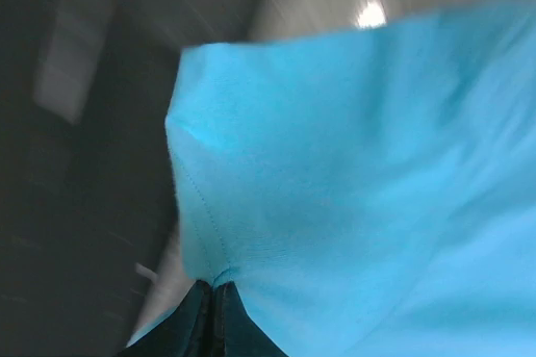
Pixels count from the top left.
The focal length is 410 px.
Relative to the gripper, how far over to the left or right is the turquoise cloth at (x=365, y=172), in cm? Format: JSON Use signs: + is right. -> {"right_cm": 6.4}
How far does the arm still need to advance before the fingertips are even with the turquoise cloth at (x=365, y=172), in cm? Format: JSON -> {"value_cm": 5.5}
